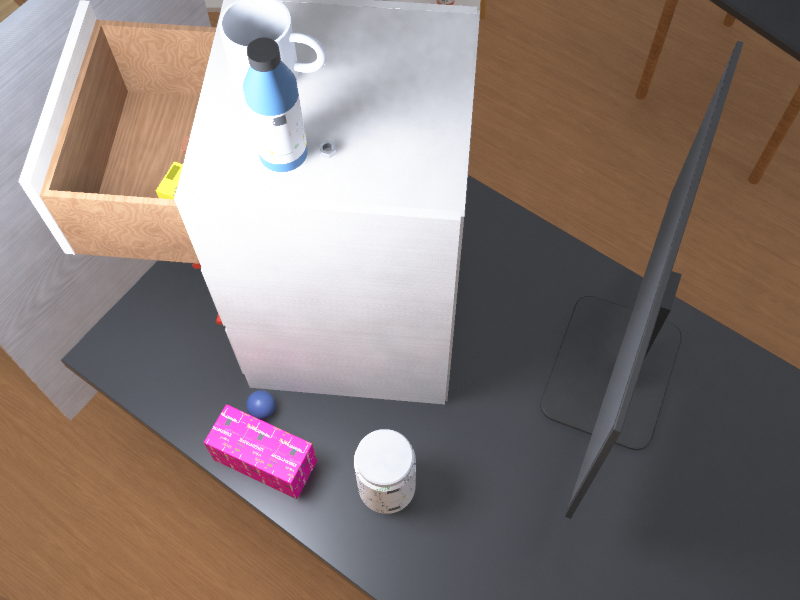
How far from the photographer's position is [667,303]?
46.74 inches

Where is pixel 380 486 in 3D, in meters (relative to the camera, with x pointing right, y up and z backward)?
(-0.025, -0.243, -1.238)

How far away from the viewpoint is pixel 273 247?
105.4cm

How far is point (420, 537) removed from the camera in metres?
1.335

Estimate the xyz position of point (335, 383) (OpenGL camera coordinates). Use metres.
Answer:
(-0.095, -0.123, -1.394)

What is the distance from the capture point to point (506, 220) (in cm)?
157.5

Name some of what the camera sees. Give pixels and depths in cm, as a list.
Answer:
- jar (385, 471): 123.7 cm
- monitor (607, 326): 147.2 cm

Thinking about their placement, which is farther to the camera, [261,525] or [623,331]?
[261,525]

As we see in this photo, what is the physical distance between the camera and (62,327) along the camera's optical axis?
194.2cm

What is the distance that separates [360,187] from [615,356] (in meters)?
0.625

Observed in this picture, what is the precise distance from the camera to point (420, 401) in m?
1.426

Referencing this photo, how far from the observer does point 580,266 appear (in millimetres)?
1533

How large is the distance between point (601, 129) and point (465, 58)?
1.551m

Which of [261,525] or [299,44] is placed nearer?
[299,44]

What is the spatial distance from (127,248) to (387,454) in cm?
42.2

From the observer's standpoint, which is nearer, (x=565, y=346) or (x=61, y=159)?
(x=61, y=159)

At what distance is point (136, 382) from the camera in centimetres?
144.9

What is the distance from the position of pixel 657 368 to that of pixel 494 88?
135.6cm
